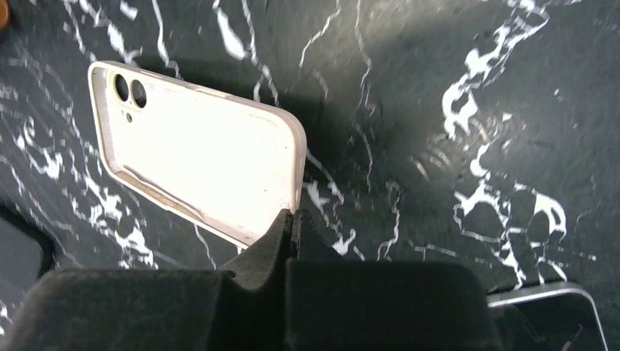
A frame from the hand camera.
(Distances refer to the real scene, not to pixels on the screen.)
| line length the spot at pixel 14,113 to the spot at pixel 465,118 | 30.2 cm |
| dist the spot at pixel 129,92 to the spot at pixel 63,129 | 7.7 cm |
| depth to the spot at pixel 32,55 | 20.6 cm |
